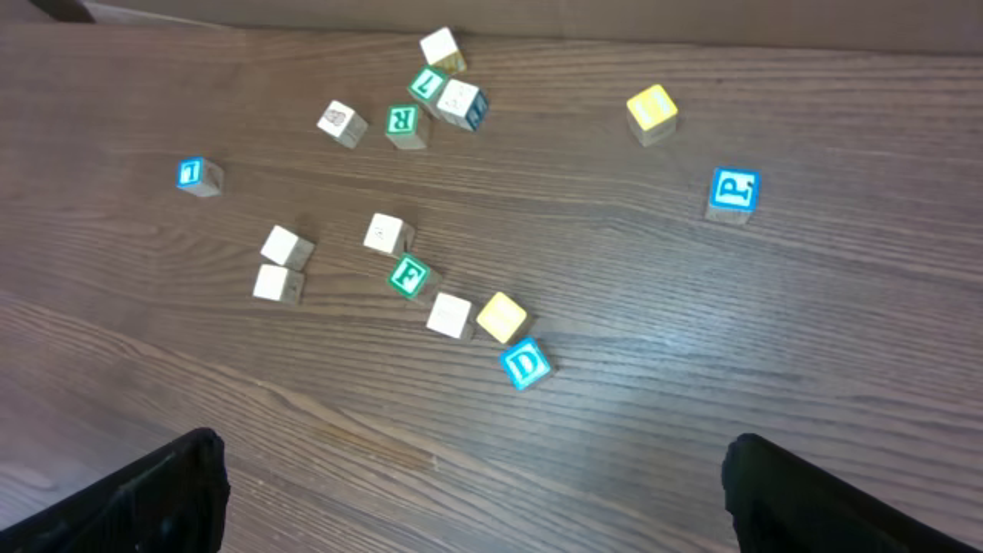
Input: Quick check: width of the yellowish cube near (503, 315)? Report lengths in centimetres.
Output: 3.1 centimetres
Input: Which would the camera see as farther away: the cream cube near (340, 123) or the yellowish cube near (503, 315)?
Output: The cream cube
